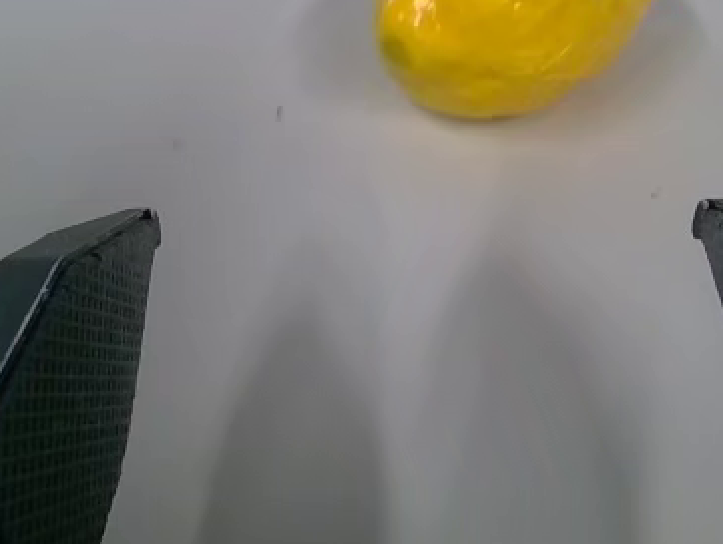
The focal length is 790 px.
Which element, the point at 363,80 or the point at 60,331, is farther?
the point at 363,80

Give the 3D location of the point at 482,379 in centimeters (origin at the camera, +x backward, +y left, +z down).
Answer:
(-13.7, -2.1, 1.8)

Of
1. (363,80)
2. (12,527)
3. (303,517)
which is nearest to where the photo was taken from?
(12,527)

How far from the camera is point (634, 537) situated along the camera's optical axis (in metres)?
0.122

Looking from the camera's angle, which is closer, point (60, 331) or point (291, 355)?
point (60, 331)

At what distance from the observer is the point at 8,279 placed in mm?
72

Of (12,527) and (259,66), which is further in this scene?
(259,66)

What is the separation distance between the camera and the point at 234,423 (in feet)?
0.434

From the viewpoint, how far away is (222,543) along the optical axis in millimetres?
121

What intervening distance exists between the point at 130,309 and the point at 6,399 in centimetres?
2.8

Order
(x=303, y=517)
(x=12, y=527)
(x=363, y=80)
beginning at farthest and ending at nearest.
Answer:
(x=363, y=80) > (x=303, y=517) > (x=12, y=527)

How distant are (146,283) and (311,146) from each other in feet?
0.262

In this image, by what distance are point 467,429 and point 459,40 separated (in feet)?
0.235

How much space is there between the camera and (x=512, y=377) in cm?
13.7

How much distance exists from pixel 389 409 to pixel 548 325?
33mm

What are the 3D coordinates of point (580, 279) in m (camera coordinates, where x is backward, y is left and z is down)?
(-0.149, -0.041, 0.001)

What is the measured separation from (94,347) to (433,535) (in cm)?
6.6

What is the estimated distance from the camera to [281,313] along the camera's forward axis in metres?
0.144

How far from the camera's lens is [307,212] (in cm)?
15.9

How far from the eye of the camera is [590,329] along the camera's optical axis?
0.466 feet

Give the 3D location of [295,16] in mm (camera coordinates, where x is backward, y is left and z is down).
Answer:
(-192, 16, -63)

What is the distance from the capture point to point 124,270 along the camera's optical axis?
3.48 inches

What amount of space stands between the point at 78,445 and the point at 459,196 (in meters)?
0.104
